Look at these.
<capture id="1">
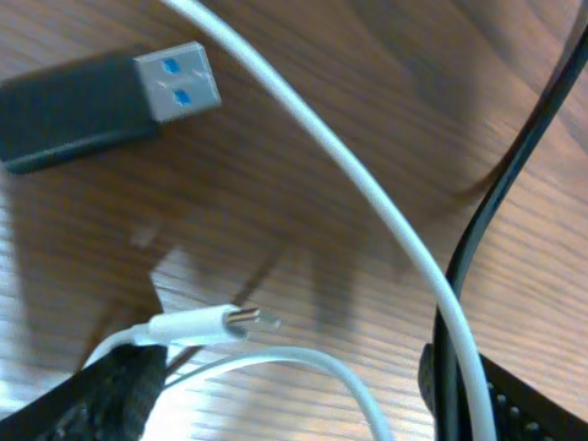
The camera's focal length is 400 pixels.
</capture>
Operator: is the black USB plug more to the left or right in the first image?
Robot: Left
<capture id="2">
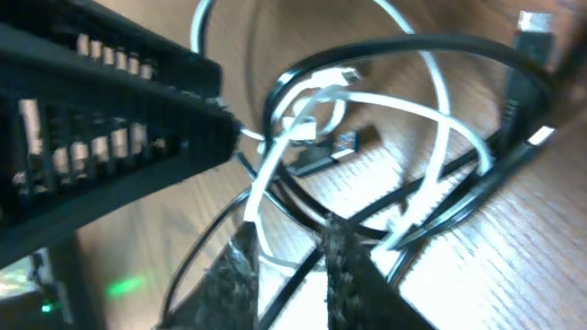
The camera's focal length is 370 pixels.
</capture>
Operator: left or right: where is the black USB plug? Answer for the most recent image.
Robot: Right
